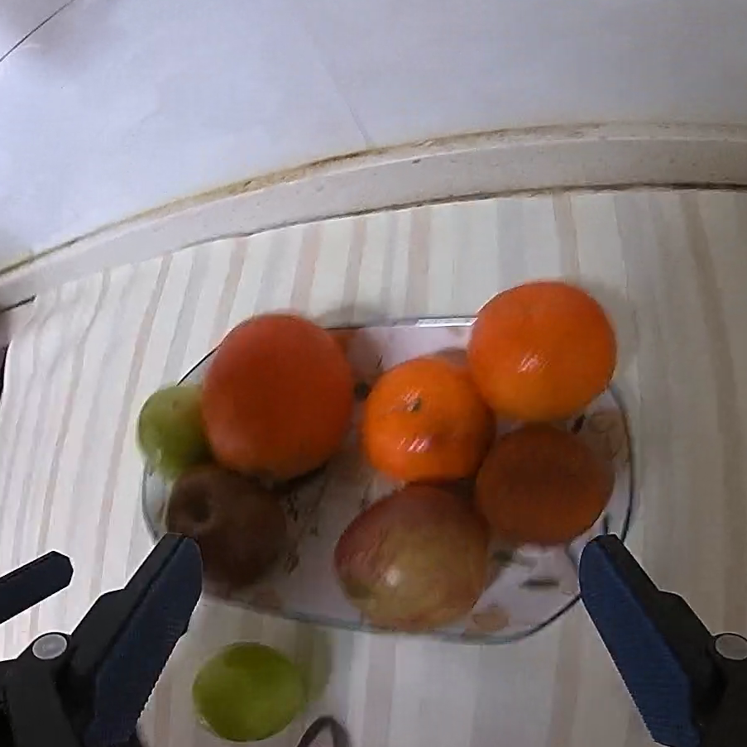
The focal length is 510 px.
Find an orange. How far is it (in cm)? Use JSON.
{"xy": [541, 350], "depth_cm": 19.1}
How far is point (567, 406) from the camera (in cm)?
19.7
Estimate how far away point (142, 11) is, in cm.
19.4
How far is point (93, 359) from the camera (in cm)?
39.4
